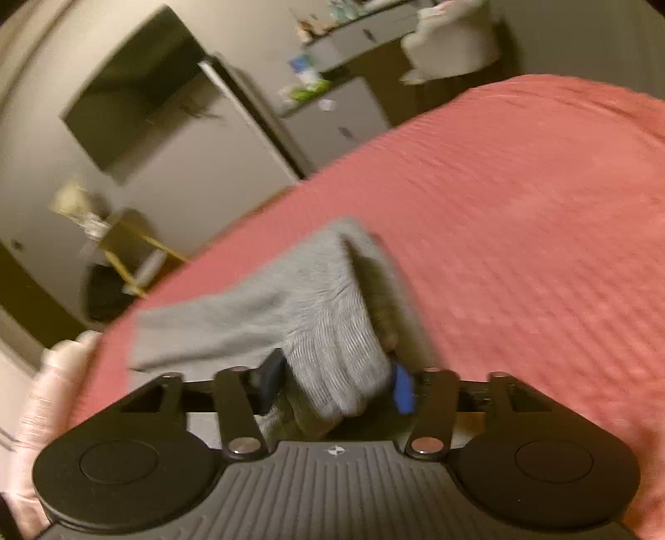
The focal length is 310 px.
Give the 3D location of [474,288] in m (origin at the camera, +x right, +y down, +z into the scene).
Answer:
(0.108, 0.005, 0.230)

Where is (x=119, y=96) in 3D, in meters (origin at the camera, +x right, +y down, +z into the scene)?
(-1.240, -1.061, 1.231)

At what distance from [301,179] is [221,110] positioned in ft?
2.127

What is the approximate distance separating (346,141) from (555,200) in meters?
1.255

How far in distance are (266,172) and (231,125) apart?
36.5 cm

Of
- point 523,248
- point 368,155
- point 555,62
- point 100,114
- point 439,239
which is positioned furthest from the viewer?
point 100,114

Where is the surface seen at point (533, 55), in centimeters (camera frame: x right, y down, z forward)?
(87.0, -99.7, 88.9)

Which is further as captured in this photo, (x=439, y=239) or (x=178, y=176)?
(x=178, y=176)

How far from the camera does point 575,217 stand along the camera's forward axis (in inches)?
8.39

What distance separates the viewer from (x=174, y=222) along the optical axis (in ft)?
6.061

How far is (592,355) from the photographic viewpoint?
14.5cm

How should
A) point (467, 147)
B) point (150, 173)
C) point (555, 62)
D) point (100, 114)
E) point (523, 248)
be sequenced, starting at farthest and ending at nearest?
point (150, 173)
point (100, 114)
point (555, 62)
point (467, 147)
point (523, 248)

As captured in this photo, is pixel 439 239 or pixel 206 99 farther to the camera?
pixel 206 99

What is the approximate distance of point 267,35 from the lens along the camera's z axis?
1244 mm

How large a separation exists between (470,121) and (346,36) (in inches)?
41.67

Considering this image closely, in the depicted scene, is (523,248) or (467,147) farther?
(467,147)

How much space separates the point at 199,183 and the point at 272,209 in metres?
1.481

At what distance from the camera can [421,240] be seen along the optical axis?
0.967ft

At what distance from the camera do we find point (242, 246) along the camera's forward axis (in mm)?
512

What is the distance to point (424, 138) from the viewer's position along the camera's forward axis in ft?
1.431

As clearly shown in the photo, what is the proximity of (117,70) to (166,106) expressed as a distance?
1.388 feet

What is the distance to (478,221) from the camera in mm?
271

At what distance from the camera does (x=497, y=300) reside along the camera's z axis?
21.3cm
